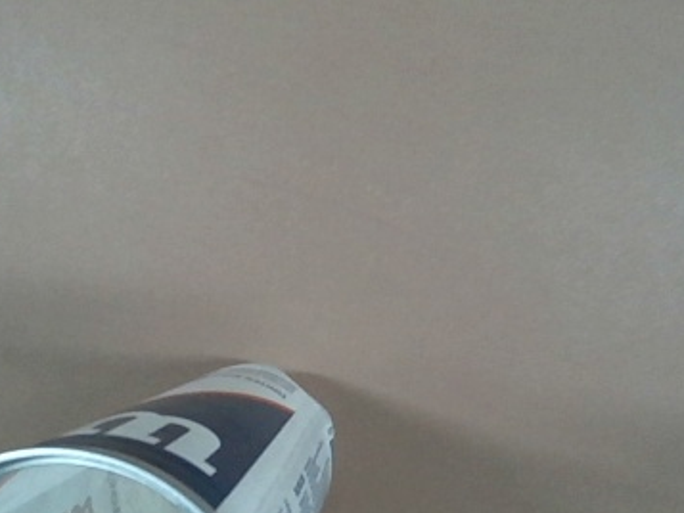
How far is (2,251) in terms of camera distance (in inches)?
13.82

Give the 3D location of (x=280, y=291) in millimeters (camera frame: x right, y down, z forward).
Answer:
(-28, 17, 341)

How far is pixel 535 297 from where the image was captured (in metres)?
0.333

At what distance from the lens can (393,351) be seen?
33.7 cm

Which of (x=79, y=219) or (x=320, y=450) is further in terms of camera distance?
(x=79, y=219)

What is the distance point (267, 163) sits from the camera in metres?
0.343

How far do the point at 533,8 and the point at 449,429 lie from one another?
0.188m

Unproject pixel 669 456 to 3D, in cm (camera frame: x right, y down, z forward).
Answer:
(14.6, 8.9, 32.7)

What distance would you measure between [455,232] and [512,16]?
96 mm

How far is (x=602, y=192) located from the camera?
13.08 inches

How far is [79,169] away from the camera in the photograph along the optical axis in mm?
349

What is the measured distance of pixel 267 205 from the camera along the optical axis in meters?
0.342

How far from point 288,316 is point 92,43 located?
0.508 ft

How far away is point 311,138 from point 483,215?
0.084m

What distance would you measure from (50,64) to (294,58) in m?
0.114

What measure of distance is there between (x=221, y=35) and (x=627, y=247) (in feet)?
0.668

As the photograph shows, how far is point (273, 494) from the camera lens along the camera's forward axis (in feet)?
0.528

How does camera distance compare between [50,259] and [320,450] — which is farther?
[50,259]

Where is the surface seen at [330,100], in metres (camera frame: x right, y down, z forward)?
(-0.005, -0.069, 0.341)

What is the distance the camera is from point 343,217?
13.38 inches
